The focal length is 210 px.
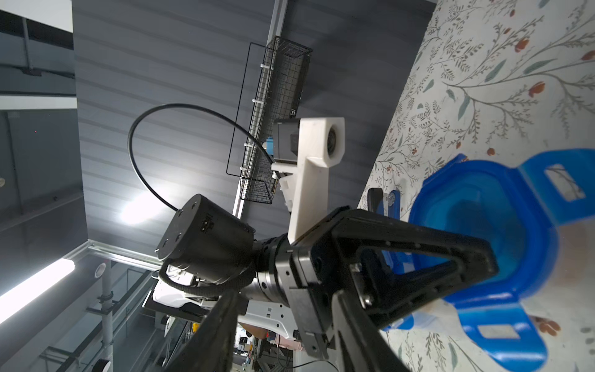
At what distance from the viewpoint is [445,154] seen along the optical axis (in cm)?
35.3

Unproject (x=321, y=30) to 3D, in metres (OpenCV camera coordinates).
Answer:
(0.091, -0.389, 0.572)

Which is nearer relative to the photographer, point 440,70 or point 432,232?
point 432,232

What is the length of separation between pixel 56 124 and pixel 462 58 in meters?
2.88

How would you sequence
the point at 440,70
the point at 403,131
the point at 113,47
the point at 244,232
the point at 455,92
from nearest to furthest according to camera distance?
1. the point at 244,232
2. the point at 455,92
3. the point at 440,70
4. the point at 403,131
5. the point at 113,47

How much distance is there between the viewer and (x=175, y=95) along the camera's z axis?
24.91 inches

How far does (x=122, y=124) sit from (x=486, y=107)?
2.930ft

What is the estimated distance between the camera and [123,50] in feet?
1.97

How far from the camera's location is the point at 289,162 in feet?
0.50

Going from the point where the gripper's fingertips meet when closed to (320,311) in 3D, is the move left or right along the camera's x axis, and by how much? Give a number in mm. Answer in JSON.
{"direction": "right", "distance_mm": 18}

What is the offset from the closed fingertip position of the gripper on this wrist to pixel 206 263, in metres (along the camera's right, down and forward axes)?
(-0.059, 0.003, 0.054)

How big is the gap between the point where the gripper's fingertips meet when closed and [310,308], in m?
0.03

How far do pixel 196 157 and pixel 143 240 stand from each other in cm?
38.8

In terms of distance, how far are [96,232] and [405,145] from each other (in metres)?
1.08

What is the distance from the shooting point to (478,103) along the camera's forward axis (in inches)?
12.38

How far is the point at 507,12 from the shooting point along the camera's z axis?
0.30 meters

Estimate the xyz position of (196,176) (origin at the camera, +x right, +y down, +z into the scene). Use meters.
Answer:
(-0.308, -0.019, 0.705)

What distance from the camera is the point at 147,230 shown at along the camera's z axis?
0.78 meters

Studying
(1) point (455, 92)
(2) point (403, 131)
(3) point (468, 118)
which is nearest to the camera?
(3) point (468, 118)

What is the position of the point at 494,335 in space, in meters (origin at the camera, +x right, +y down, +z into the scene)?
(0.108, 0.075, 0.109)

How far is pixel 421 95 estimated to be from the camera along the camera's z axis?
464 millimetres

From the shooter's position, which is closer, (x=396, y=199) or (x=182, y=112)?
(x=396, y=199)

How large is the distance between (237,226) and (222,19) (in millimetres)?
612

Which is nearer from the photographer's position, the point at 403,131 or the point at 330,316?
the point at 330,316

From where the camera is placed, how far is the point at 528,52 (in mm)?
261

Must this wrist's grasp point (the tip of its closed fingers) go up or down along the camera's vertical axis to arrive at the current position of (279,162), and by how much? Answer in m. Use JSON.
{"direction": "up", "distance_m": 0.065}

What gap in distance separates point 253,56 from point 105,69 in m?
0.45
